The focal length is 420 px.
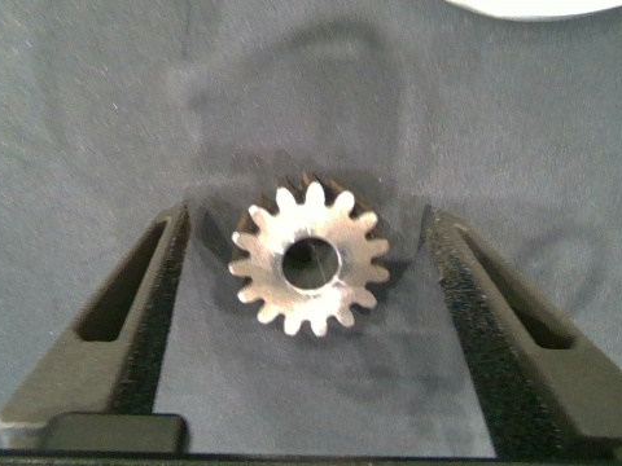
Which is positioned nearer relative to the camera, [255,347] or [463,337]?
[463,337]

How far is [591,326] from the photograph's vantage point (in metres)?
0.158

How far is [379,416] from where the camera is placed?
0.521 ft

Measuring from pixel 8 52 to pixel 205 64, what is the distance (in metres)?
0.056

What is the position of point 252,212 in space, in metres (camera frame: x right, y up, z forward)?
(-0.016, 0.005, 0.113)

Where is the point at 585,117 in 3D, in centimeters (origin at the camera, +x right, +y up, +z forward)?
(8.4, 3.6, 13.7)

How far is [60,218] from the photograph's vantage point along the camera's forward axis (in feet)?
0.413

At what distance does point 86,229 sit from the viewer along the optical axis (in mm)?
128

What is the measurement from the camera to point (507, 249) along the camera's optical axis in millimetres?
146

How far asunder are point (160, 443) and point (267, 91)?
98 mm

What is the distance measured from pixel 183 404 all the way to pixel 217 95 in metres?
0.108

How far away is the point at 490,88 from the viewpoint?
13.1cm

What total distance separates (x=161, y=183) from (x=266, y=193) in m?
0.033

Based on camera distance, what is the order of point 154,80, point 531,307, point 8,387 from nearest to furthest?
point 531,307
point 154,80
point 8,387

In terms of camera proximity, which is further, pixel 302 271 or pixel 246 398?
pixel 246 398

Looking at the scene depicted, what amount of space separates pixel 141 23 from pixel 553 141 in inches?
5.10

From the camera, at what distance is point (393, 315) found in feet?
0.485

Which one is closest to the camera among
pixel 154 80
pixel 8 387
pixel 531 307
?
pixel 531 307

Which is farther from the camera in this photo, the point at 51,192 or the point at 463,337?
the point at 51,192

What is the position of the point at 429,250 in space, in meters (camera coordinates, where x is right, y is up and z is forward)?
(0.039, -0.006, 0.143)

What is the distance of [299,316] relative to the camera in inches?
4.63

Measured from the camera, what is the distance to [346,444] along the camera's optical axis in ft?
0.528
